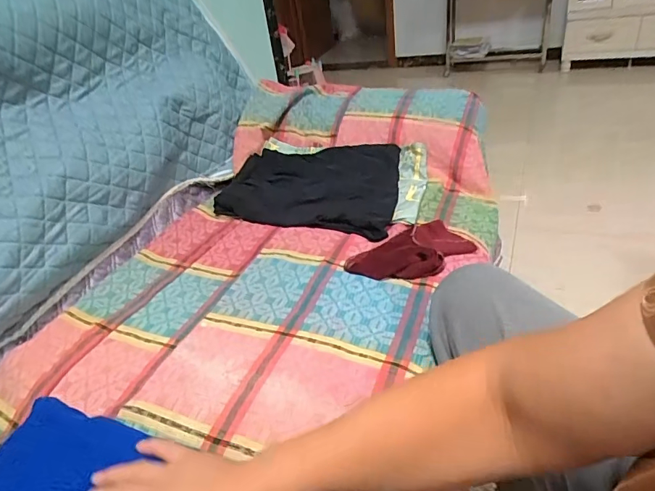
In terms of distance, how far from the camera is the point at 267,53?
1.976m

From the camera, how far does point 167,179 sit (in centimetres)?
94.4

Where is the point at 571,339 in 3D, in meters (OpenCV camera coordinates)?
(0.162, 0.062, 0.299)

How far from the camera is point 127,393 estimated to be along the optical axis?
571mm

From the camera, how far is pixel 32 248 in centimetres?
66.5

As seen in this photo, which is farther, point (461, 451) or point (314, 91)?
point (314, 91)

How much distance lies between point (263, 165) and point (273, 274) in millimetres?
357

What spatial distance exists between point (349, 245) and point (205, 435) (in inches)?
15.60

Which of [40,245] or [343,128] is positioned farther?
[343,128]

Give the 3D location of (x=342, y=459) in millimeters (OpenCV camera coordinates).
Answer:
(12, 168, 354)

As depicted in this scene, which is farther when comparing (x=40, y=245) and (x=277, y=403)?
(x=40, y=245)

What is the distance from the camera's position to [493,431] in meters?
0.329

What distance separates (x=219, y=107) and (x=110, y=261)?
0.447 m

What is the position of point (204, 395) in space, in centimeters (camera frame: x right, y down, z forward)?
(-15.2, 18.6, 55.7)

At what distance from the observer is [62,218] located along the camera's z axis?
0.713 m

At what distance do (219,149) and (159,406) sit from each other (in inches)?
26.44

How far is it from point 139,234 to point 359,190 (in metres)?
0.438

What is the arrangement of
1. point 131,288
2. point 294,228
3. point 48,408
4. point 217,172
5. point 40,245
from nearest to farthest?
point 48,408
point 40,245
point 131,288
point 294,228
point 217,172

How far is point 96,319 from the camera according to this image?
2.278 ft

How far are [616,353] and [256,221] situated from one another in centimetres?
72.4

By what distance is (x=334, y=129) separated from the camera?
1073mm

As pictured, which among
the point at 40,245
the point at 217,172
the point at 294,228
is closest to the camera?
the point at 40,245

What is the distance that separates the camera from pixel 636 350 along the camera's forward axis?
247 mm
